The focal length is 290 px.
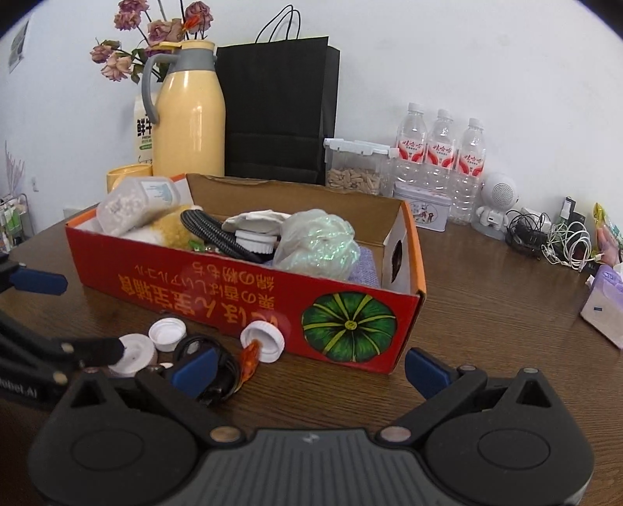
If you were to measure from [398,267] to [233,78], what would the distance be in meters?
0.516

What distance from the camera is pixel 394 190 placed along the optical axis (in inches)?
18.97

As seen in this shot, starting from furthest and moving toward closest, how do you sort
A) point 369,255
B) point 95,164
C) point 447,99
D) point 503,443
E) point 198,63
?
1. point 95,164
2. point 447,99
3. point 198,63
4. point 369,255
5. point 503,443

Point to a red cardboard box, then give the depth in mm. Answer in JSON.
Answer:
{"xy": [218, 288], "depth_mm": 187}

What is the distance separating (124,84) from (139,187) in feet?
2.587

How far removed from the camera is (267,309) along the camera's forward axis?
186 mm

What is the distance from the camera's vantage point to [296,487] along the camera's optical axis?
1.60 inches

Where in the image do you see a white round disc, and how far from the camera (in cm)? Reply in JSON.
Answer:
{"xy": [134, 352], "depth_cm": 17.3}

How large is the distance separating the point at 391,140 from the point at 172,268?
1.734ft

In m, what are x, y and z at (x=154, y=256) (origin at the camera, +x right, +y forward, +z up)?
(-0.115, 0.188, 0.017)

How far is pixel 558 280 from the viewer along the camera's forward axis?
36.9cm

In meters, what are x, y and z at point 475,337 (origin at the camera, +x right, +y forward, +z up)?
(0.153, 0.237, -0.053)

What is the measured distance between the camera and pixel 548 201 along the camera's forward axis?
482 mm

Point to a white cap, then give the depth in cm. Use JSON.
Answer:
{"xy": [168, 332], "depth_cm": 19.6}

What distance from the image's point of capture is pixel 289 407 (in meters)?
0.167

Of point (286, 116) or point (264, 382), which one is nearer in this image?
point (264, 382)

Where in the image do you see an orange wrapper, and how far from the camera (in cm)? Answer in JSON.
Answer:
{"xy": [249, 362], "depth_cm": 18.0}

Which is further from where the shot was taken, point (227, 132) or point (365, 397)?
point (227, 132)

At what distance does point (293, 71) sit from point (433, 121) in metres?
0.296

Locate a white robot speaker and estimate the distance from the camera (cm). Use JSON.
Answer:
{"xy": [497, 202], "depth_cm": 48.1}

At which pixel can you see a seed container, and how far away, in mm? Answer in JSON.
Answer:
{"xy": [356, 167], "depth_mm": 465}

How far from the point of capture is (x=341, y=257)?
191 mm

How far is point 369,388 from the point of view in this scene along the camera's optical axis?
7.24 inches
